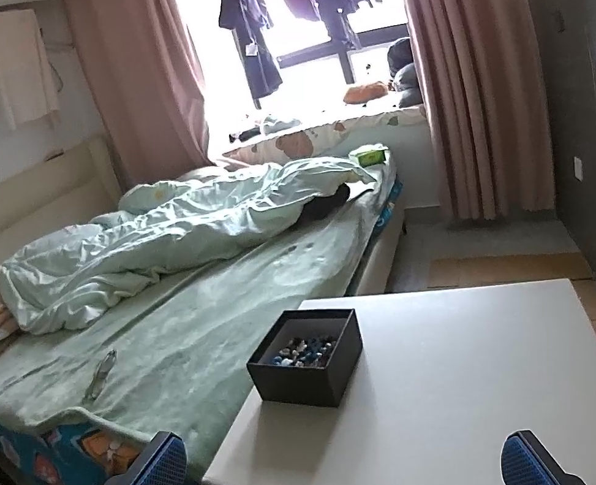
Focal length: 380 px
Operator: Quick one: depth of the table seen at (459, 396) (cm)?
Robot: 34.2 cm.
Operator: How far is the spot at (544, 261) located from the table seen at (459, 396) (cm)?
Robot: 127.5 cm.
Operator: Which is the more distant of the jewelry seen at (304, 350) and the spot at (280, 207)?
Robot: The spot at (280, 207).
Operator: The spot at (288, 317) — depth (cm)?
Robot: 50.4 cm.
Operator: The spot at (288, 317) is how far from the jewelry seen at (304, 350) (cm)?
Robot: 6.6 cm.
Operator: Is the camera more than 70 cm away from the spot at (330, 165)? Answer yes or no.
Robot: Yes.
